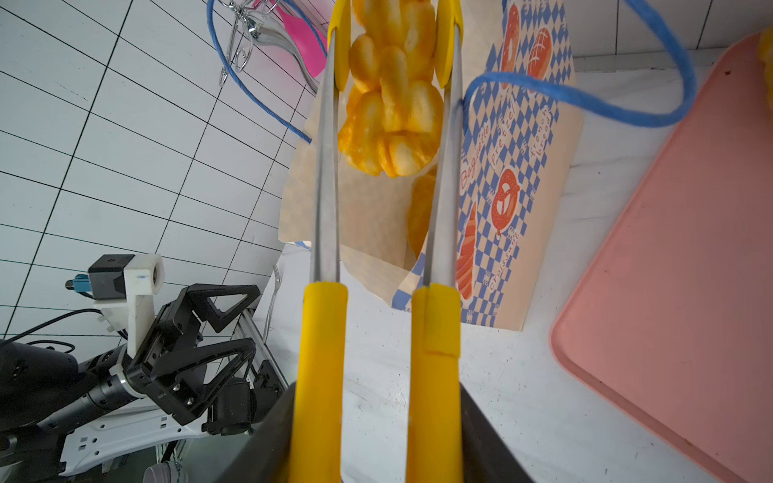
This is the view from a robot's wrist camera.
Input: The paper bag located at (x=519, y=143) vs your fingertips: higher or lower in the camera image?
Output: higher
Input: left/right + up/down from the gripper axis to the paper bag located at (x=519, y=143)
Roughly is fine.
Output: right 0.13 metres / up 0.05 metres
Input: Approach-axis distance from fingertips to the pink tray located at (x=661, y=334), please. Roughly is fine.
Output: 0.14 metres
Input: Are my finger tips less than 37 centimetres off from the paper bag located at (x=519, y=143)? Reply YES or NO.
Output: YES
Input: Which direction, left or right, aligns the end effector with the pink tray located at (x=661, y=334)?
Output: right
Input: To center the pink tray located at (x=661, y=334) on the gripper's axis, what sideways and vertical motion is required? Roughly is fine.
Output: right 0.28 metres / down 0.11 metres
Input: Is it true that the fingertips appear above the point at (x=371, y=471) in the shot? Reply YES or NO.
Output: YES
